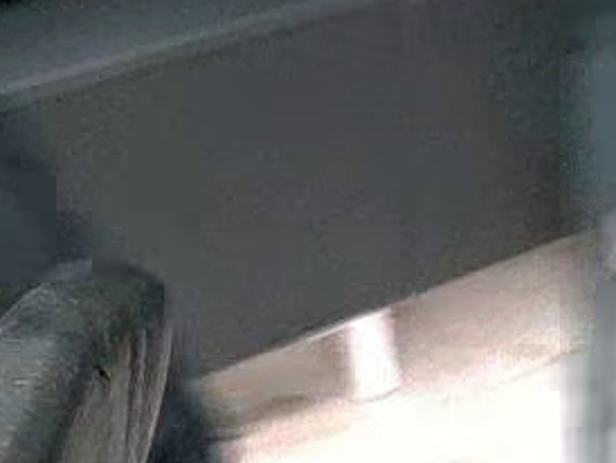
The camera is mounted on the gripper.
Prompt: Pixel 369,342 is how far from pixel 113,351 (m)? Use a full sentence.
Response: In the real scene, pixel 113,351 and pixel 369,342 are separated by 1.002 m, point to point.

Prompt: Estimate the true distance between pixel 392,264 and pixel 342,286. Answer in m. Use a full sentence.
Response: A straight line from pixel 392,264 to pixel 342,286 would be 0.054 m long.

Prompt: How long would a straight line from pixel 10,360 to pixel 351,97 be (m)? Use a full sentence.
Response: The Euclidean distance from pixel 10,360 to pixel 351,97 measures 0.746 m.

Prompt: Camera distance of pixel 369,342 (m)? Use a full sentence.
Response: The photo places pixel 369,342 at a depth of 1.071 m.

